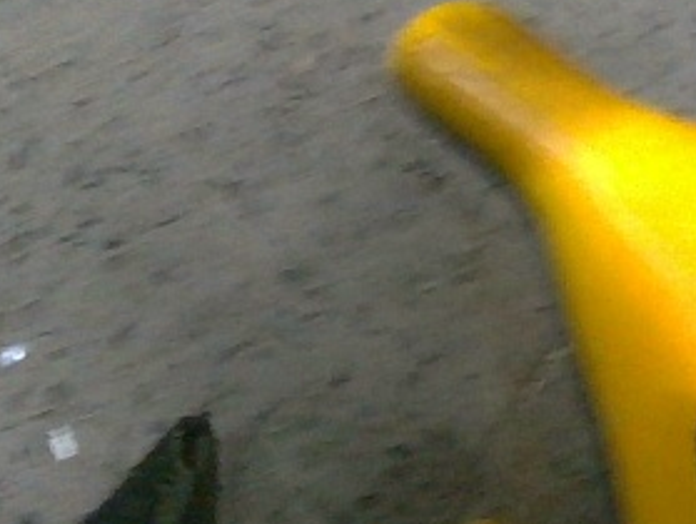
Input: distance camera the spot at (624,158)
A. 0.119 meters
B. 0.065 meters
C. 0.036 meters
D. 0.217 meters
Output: A. 0.119 meters
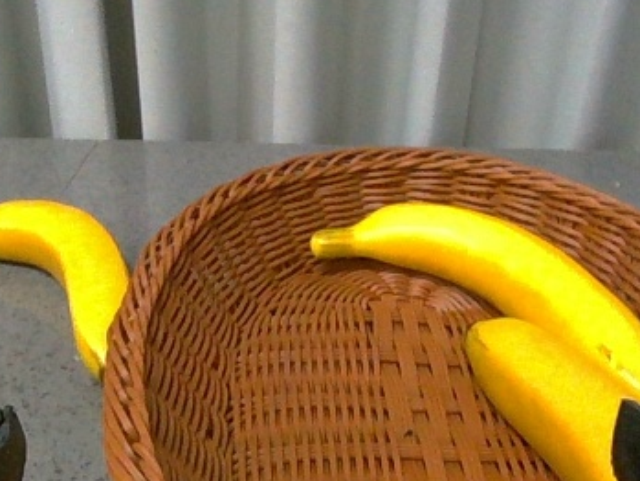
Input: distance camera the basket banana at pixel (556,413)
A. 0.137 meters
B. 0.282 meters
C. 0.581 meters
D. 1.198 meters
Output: B. 0.282 meters
